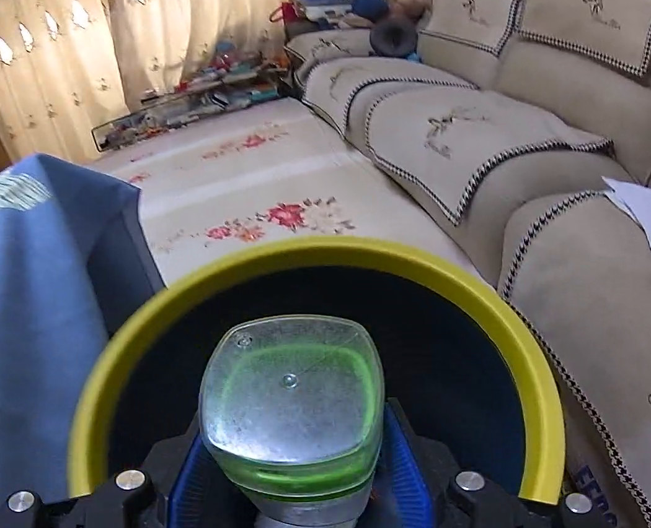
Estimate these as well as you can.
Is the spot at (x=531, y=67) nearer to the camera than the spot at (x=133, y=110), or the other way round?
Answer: the spot at (x=531, y=67)
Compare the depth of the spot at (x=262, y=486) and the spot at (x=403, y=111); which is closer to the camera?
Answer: the spot at (x=262, y=486)
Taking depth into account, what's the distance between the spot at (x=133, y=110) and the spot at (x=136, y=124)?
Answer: approximately 23.8 cm
